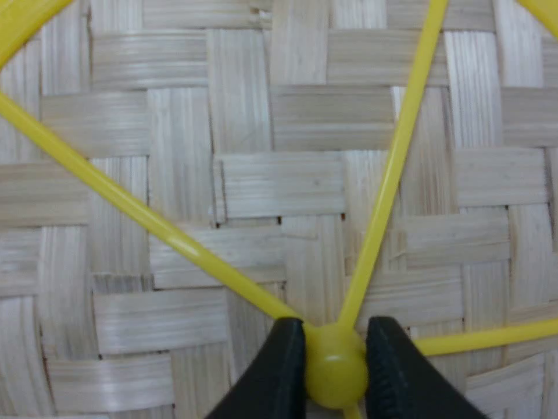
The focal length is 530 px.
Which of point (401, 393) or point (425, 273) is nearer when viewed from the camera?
point (401, 393)

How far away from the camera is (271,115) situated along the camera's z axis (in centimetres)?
12.1

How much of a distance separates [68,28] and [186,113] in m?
0.029

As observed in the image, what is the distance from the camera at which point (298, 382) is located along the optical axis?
9.5 centimetres

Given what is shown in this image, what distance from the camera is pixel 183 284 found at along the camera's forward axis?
119 mm

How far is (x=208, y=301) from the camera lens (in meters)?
0.119

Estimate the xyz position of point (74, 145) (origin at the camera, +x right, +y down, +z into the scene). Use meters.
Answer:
(-0.044, -0.014, 0.119)

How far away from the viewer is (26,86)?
114 millimetres

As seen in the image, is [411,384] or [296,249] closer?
[411,384]

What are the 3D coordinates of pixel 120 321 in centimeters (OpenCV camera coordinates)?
(-3.3, 2.4, 11.4)

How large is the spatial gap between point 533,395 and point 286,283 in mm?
72

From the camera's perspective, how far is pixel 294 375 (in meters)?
0.092

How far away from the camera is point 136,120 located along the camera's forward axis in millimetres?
118

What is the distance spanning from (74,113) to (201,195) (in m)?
0.031

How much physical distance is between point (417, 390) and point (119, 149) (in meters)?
0.079

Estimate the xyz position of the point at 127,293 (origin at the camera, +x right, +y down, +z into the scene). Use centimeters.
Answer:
(-3.3, 1.8, 11.6)

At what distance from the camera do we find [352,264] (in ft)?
0.396

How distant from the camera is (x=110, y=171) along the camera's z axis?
11.9 centimetres

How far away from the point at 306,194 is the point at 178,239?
3.0 centimetres

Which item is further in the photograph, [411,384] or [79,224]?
[79,224]
